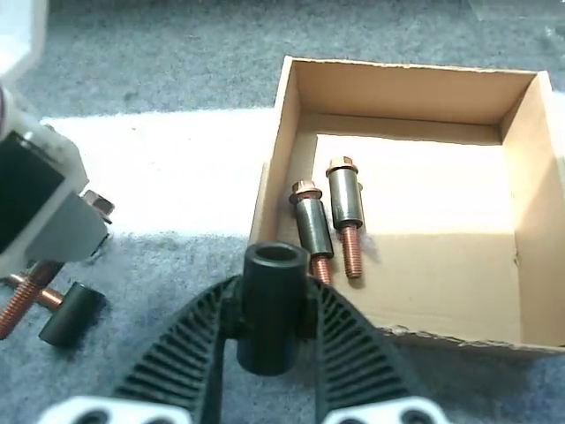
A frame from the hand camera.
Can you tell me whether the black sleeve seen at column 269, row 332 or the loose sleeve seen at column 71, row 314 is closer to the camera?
black sleeve

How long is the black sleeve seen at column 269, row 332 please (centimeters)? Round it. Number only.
4

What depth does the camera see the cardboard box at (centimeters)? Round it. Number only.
23

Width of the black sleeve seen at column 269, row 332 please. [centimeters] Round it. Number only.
2

